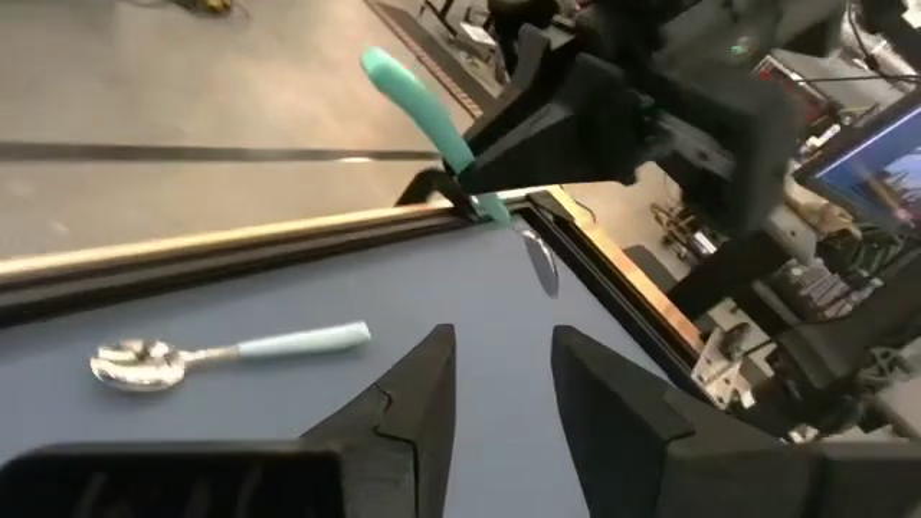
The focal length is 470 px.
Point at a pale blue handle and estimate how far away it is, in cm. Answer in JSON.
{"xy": [334, 338], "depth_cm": 31.7}
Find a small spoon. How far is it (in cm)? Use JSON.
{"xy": [138, 366], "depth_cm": 23.9}
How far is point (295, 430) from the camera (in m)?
0.266
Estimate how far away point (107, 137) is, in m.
1.412
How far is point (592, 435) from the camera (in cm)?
8.1
